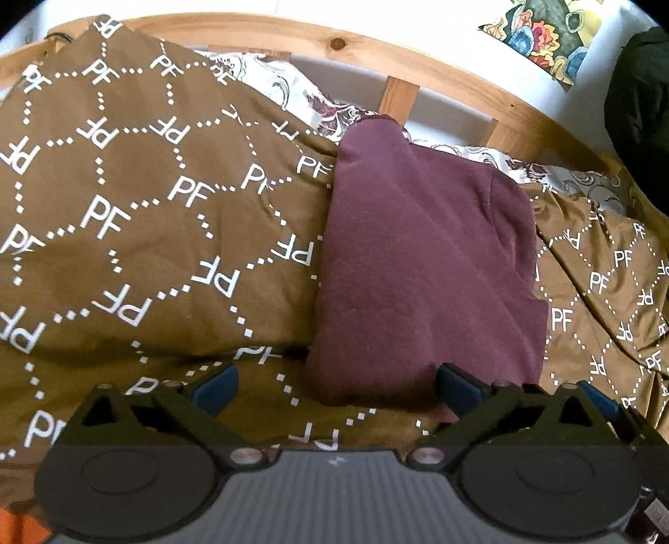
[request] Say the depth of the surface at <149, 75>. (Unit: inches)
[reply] 7.8 in
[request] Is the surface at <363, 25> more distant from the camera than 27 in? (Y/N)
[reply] N
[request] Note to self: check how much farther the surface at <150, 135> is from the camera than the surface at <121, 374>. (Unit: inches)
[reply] 2.3 in
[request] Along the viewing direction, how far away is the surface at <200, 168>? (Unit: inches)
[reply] 9.0 in
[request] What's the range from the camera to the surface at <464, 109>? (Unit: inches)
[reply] 15.9 in
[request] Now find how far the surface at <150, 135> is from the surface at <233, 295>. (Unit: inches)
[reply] 6.4 in
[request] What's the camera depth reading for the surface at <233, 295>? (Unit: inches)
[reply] 7.8 in
